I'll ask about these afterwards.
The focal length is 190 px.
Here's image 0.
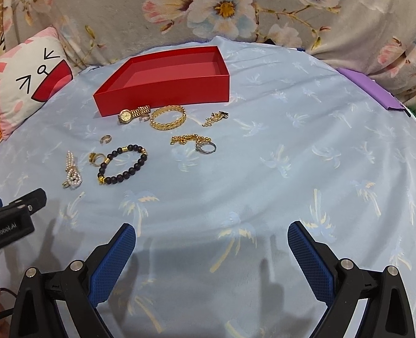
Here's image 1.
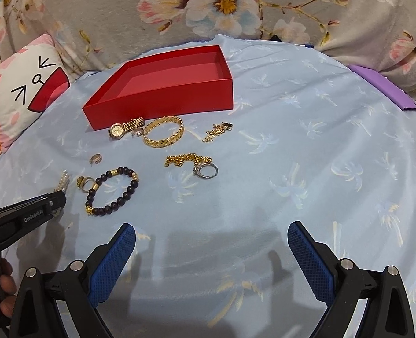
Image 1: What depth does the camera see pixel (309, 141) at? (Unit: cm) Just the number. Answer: 20.8
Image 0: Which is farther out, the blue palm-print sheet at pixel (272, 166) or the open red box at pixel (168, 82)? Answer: open red box
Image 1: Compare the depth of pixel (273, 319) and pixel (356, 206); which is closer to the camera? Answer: pixel (273, 319)
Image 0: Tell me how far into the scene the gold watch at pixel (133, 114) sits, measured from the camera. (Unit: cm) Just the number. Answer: 29.0
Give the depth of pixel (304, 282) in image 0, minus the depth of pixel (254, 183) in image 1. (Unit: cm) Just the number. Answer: -5.9
